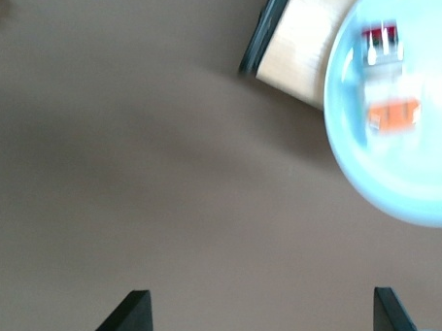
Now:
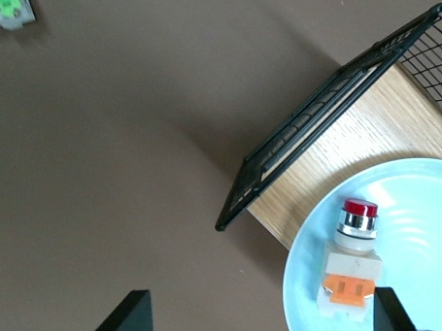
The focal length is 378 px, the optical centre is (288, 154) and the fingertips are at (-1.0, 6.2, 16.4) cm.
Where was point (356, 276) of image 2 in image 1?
[397, 99]
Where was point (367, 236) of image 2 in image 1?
[394, 59]
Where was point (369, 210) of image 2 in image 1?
[388, 30]
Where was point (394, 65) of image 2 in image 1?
out of view
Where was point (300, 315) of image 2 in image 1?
[359, 162]
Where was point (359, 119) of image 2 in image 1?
out of view
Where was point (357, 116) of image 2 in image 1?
out of view
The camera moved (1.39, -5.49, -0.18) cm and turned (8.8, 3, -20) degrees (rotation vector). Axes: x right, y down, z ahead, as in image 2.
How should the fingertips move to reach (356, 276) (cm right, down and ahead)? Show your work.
Match in image 1: (397, 99)
Lens distortion: small
With the camera's turn undone = (397, 99) rotated by (-8.8, -3, 20) degrees = (378, 193)
Parallax in y = 193 - 276 = -83 px
Pixels from centre = 193 - 154 = 39 px
Depth = (focal length * move down - pixels from centre * move ahead) / parallax = (378 * (-5.49) - 39 * (-0.18)) / (-83) = (-2075.22 - (-7.02)) / (-83) = -2068.2 / (-83) = 24.9 cm
Right of the camera = (x - centre x) * depth / focal length = (356 - 288) * 24.9 / 378 = 4.5 cm
Down from the camera = (y - centre y) * depth / focal length = (276 - 154) * 24.9 / 378 = 8.0 cm
Offset = (right, down, depth) - fingertips = (4.5, 8.0, 24.9) - (-1.0, 6.2, 16.4) = (5.5, 1.8, 8.5) cm
Between the fingers? no
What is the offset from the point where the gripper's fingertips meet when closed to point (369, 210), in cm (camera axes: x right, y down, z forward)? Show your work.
Match in image 1: (388, 30)
Lens distortion: small
With the camera's turn undone = (388, 30) rotated by (-8.8, -3, 20) degrees = (390, 128)
Parallax in y = 128 - 210 = -82 px
Pixels from centre = 128 - 154 = -26 px
Depth = (focal length * move down - pixels from centre * move ahead) / parallax = (378 * (-5.49) - (-26) * (-0.18)) / (-82) = (-2075.22 - 4.68) / (-82) = -2079.9 / (-82) = 25.4 cm
Right of the camera = (x - centre x) * depth / focal length = (369 - 288) * 25.4 / 378 = 5.4 cm
Down from the camera = (y - centre y) * depth / focal length = (210 - 154) * 25.4 / 378 = 3.8 cm
Offset = (right, down, depth) - fingertips = (5.4, 3.8, 25.4) - (-1.0, 6.2, 16.4) = (6.4, -2.4, 9.0) cm
Between the fingers? no
